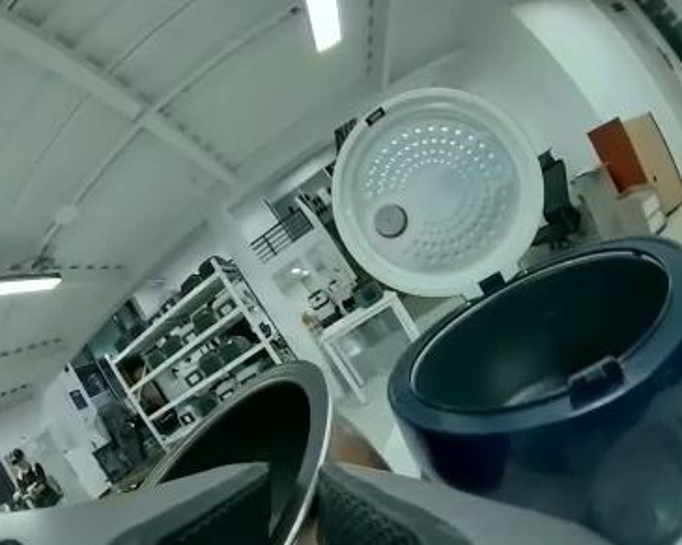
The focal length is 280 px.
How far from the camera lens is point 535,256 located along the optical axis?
9.527 ft

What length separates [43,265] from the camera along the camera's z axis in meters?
1.662

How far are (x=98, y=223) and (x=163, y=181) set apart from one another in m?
0.772

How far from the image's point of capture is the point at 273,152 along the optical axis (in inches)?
122.85

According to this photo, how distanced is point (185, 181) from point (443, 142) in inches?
120.49

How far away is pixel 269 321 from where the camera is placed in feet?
10.086

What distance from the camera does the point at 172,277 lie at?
439.3 centimetres

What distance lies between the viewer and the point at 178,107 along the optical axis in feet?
6.155

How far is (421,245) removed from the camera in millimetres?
379

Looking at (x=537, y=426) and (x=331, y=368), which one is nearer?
(x=537, y=426)

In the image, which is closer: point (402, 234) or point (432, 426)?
point (432, 426)

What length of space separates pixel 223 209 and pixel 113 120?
65.54 inches

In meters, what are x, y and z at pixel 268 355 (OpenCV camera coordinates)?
(-0.756, 0.864, 2.786)

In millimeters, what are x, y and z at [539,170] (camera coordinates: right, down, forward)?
(241, -129, 315)

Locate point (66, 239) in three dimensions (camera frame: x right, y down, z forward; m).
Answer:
(-2.566, -0.431, 1.972)

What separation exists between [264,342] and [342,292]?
2.765 meters

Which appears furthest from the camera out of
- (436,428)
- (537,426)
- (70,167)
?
(70,167)

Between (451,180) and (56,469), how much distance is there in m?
6.321

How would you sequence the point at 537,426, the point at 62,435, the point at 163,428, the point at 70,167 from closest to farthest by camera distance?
the point at 537,426 → the point at 70,167 → the point at 163,428 → the point at 62,435

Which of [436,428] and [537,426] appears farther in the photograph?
[436,428]

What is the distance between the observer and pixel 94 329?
3146 millimetres

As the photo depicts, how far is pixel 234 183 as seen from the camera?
3044mm

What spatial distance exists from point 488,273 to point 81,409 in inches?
270.03
